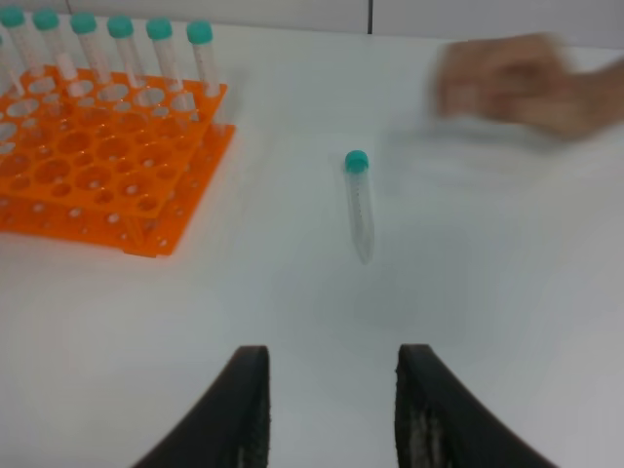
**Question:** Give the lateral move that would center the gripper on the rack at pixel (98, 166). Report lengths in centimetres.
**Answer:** left: 16.3

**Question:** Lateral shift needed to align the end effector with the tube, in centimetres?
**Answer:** right: 4.8

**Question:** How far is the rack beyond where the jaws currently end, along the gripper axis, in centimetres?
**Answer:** 36.6

